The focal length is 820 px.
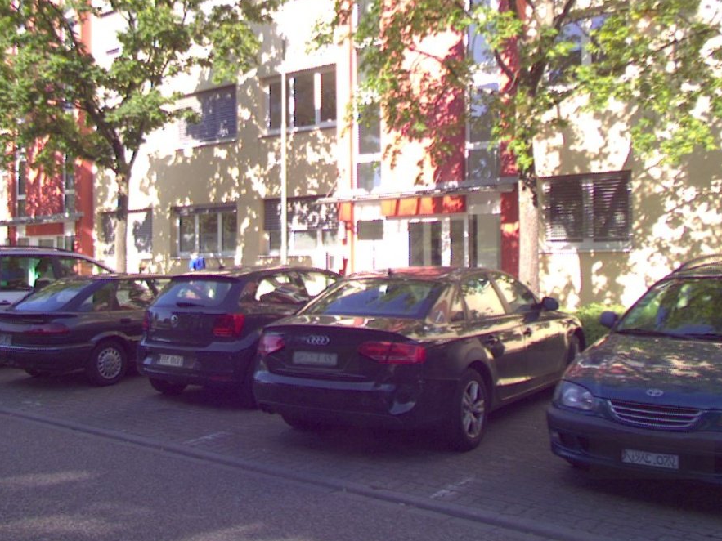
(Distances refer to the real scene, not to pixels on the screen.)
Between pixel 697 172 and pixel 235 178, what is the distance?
12.5 m

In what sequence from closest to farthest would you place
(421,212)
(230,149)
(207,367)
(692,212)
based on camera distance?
(207,367)
(692,212)
(421,212)
(230,149)

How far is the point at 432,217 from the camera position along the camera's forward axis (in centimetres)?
1933

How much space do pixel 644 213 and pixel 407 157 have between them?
544 centimetres

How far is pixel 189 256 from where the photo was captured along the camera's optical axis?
2516cm

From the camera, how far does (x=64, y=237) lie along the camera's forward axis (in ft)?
92.7

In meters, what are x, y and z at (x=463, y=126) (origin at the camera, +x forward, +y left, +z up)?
(16.69, -2.03, 2.83)

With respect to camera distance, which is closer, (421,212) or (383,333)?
(383,333)

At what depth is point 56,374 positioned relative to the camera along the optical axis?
9588mm

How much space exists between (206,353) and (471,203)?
38.1ft

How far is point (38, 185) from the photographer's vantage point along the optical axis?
94.8ft

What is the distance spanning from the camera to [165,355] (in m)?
8.35

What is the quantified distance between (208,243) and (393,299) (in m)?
19.3

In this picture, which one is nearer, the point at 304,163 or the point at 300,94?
the point at 304,163

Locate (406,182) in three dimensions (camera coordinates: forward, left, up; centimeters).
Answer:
(1955, -106, 203)

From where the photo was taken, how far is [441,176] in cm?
1894

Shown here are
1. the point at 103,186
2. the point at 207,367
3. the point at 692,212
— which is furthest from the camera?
the point at 103,186

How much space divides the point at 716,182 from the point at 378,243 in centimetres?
756

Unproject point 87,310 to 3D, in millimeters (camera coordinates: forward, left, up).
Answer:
(9894, 3413, -492)

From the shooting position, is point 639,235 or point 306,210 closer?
point 639,235

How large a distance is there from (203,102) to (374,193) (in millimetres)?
7492

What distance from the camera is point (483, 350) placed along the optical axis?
676 centimetres

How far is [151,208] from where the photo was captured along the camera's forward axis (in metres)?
25.8
